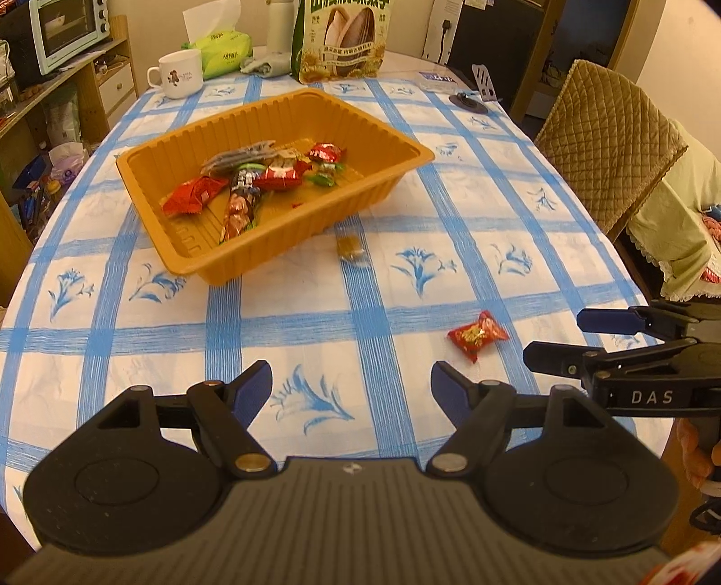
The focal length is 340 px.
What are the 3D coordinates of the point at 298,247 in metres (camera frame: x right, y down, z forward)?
(-0.050, -0.034, 0.308)

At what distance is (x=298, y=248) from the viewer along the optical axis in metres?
0.307

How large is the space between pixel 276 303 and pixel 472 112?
554 mm

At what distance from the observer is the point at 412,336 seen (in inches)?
10.48

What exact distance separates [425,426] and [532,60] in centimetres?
301.4

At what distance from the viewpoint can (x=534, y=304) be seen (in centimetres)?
30.2

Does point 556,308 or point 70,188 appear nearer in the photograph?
point 556,308

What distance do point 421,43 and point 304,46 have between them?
0.890 metres

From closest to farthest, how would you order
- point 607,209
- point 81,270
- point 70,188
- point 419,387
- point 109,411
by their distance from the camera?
point 109,411 → point 419,387 → point 81,270 → point 70,188 → point 607,209

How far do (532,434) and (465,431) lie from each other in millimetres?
210

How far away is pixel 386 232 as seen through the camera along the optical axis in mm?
334

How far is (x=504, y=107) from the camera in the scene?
3.309 ft

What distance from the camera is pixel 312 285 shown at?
0.285 metres

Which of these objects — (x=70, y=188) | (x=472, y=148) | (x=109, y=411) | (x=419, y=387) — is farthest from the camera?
(x=472, y=148)

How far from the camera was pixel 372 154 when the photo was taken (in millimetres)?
364

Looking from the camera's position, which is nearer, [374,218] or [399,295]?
[399,295]

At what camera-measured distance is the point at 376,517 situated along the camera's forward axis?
0.150 ft

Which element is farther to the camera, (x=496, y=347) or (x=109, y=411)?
(x=496, y=347)

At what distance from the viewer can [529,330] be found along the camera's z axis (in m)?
0.283

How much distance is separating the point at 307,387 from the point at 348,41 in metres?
0.610

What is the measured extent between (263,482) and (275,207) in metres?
0.310

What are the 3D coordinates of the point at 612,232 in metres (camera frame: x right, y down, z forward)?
(0.749, -0.150, 0.742)

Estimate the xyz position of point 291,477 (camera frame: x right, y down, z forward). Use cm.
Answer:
(-1.1, 3.6, 5.5)
